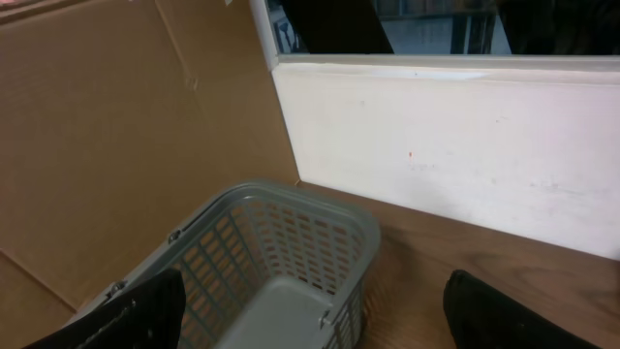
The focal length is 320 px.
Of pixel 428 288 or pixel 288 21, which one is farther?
pixel 288 21

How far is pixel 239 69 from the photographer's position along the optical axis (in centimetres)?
70.0

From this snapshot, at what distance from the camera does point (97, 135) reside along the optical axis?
48.8cm

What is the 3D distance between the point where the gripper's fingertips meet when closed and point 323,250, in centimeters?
48.5

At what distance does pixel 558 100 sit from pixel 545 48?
91 millimetres

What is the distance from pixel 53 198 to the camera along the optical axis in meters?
0.456

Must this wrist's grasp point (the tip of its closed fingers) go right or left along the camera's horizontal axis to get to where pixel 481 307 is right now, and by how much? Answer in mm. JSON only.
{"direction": "right", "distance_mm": 41}

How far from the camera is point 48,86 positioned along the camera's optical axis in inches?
16.79

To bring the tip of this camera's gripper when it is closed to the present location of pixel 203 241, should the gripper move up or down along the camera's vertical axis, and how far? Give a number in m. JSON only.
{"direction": "down", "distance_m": 0.079}

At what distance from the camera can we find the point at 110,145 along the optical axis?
1.665 ft

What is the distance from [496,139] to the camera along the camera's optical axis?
59.6 centimetres

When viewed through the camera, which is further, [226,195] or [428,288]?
[428,288]

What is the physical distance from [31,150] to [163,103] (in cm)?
20.7

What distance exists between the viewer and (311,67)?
72.4 cm

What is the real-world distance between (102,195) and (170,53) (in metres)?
0.271

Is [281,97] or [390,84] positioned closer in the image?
[390,84]

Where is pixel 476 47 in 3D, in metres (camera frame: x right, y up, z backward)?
(0.298, 0.232, -0.569)

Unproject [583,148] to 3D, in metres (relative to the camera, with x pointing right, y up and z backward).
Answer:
(0.459, 0.044, -0.528)

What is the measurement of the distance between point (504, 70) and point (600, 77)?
125mm

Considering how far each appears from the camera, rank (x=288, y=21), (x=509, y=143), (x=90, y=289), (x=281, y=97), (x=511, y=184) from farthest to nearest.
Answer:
(x=281, y=97) > (x=288, y=21) > (x=511, y=184) > (x=509, y=143) > (x=90, y=289)

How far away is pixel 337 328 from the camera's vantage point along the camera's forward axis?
355mm

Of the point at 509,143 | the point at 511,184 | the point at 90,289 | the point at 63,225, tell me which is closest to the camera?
the point at 63,225

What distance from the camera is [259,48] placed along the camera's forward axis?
737mm

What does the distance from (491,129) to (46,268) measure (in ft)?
2.561

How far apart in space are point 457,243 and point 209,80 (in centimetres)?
64.5

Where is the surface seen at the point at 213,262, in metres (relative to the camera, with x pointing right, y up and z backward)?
(-0.175, -0.153, -0.552)

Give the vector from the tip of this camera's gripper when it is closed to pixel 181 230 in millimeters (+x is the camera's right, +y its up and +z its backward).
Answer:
(-202, -52, -389)
